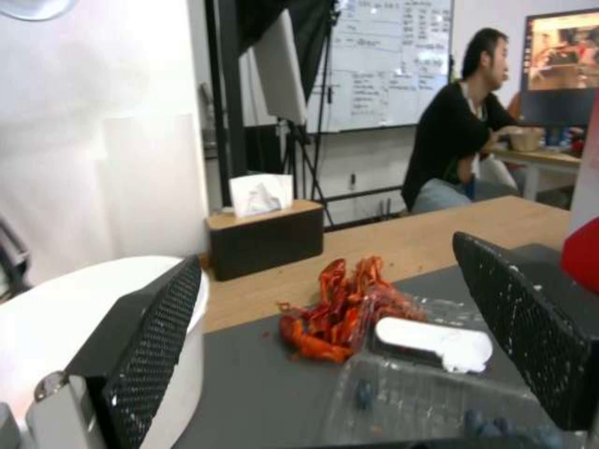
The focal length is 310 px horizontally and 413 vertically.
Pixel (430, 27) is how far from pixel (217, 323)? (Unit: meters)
2.932 m
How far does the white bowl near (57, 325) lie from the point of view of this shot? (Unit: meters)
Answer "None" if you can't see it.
0.347 m
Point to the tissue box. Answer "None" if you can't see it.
(264, 237)
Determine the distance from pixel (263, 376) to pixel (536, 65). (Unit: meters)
1.597 m
